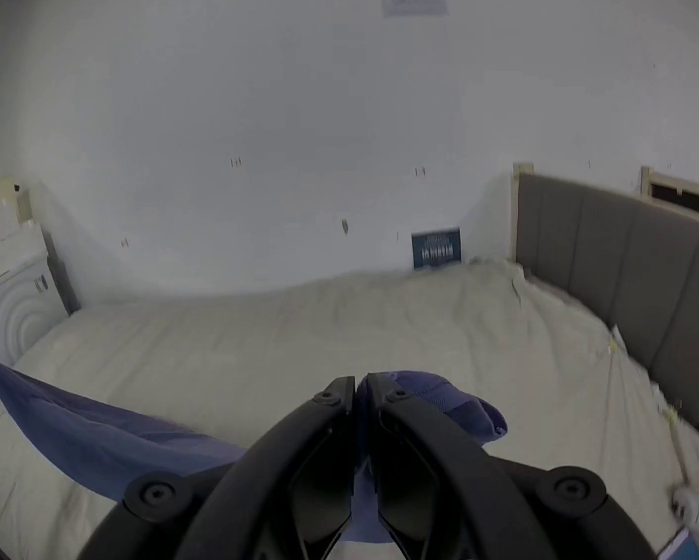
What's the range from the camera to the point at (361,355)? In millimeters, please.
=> 578 mm
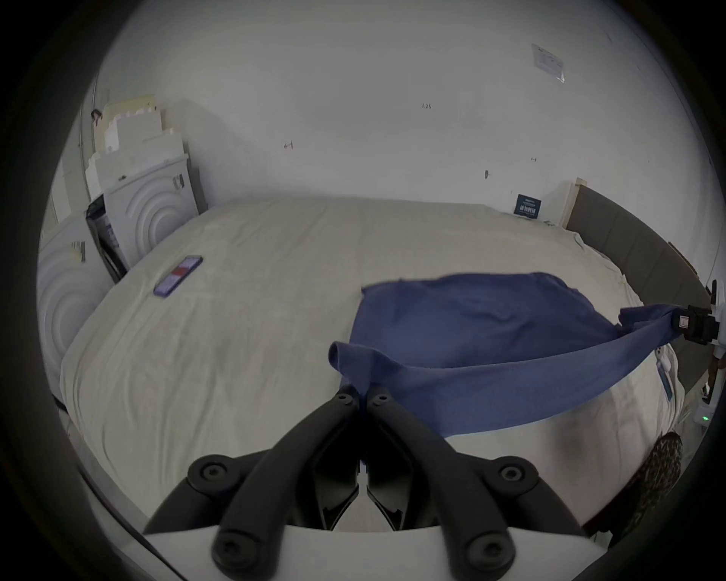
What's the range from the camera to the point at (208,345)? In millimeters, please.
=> 294 mm
